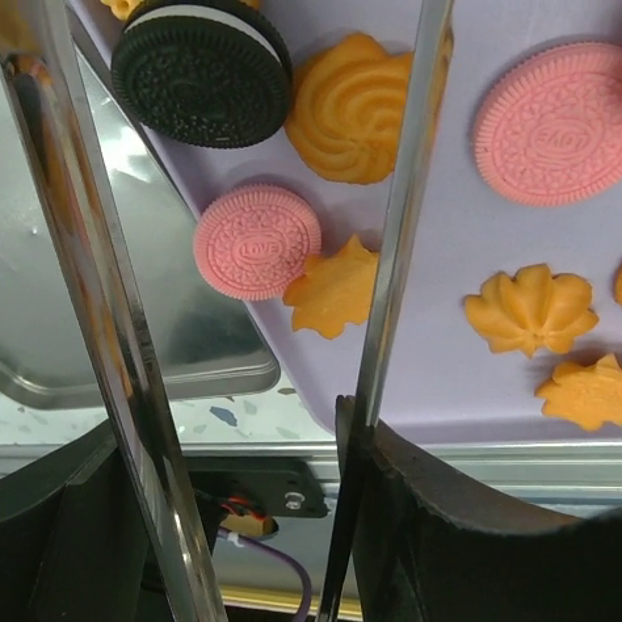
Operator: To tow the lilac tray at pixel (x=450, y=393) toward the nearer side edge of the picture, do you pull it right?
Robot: Yes
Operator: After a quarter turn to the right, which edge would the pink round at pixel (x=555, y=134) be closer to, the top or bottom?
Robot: Bottom
